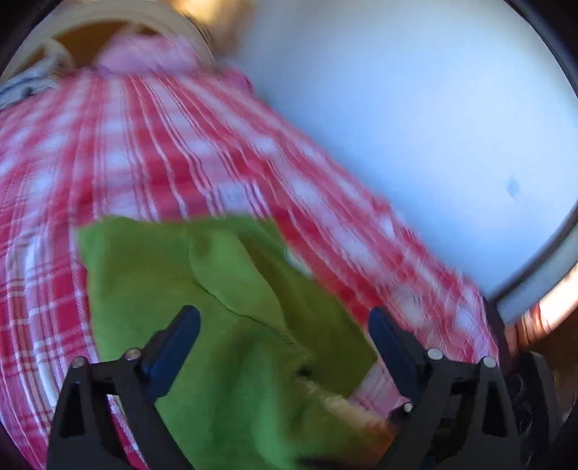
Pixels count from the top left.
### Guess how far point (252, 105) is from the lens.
Depth: 72.3 centimeters.

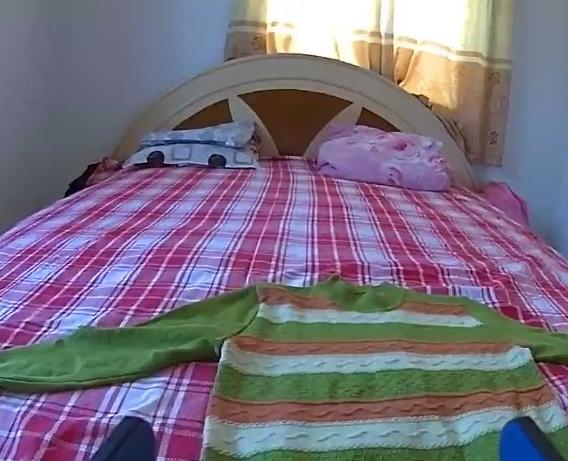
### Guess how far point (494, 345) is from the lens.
Depth: 51.9 centimeters.

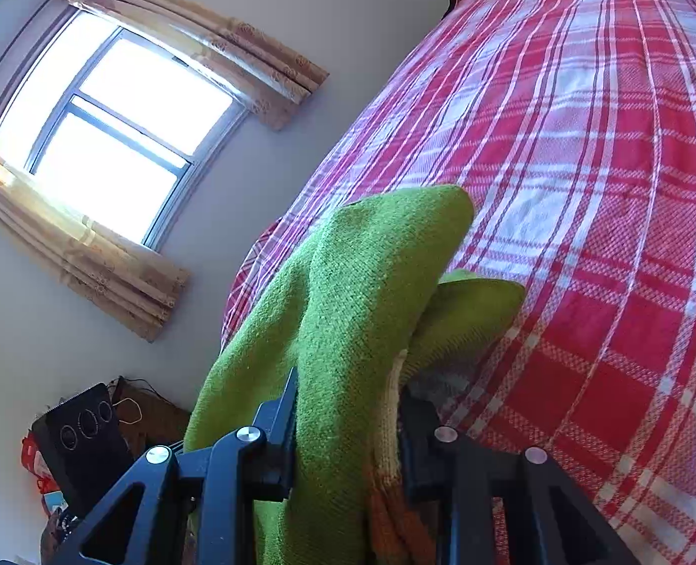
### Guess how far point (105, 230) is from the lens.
Depth: 109.4 centimeters.

